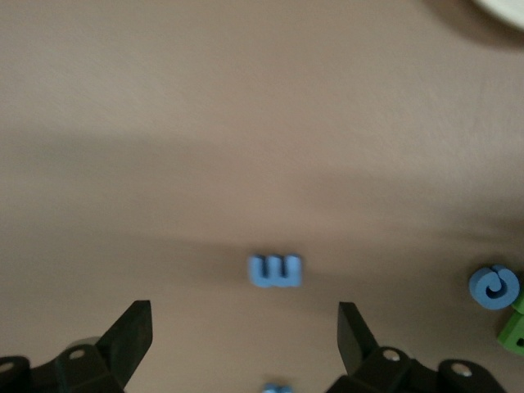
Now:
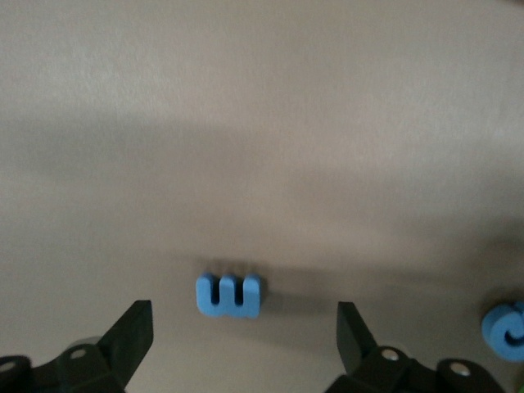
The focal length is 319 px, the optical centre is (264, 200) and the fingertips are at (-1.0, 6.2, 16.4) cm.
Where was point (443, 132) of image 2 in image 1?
[433, 138]
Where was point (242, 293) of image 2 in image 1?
[286, 268]
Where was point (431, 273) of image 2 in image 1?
[430, 246]
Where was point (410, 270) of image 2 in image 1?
[414, 245]
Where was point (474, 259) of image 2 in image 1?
[462, 233]
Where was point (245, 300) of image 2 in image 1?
[289, 274]
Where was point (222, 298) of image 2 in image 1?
[269, 272]
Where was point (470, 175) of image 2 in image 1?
[455, 170]
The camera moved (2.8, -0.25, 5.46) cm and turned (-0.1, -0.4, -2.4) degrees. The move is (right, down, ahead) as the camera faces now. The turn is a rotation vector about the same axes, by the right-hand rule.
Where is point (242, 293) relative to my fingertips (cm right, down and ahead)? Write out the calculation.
In image 1: (286, 268)
Lens distortion: small
With the camera's turn undone = (286, 268) rotated by (0.1, 0.4, 2.4) degrees = (285, 268)
Disparity in x = 285 - 242 = 43 px
Pixels from centre = 285 - 264 = 21 px
Depth = (focal length * move right - pixels from centre * move ahead) / disparity = (319 * 2.8 - 21 * 5.46) / 43 = (893.2 - 114.66) / 43 = 778.54 / 43 = 18.1 cm
Right of the camera = (x - centre x) * depth / focal length = (242 - 264) * 18.1 / 319 = -1.2 cm
Down from the camera = (y - centre y) * depth / focal length = (293 - 200) * 18.1 / 319 = 5.3 cm
From the fingertips = (right, down, depth) - fingertips = (-1.2, 5.3, 18.1) - (-1.0, 6.2, 16.4) = (-0.2, -0.9, 1.7) cm
Would closing now pinch that exact spot? no
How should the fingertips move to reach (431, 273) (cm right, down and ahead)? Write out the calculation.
In image 1: (430, 246)
Lens distortion: small
With the camera's turn undone = (430, 246) rotated by (0.1, 0.4, 2.4) degrees = (431, 253)
Disparity in y = 253 - 273 = -20 px
Pixels from centre = 253 - 200 = 53 px
Depth = (focal length * move down - pixels from centre * move ahead) / disparity = (319 * (-0.25) - 53 * 5.46) / (-20) = (-79.75 - 289.38) / (-20) = -369.13 / (-20) = 18.5 cm
Right of the camera ~ 9.9 cm
Down from the camera ~ 4.3 cm
From the fingertips = (right, down, depth) - fingertips = (9.9, 4.3, 18.5) - (-1.0, 6.2, 16.4) = (10.9, -1.9, 2.1) cm
Would closing now pinch that exact spot? no
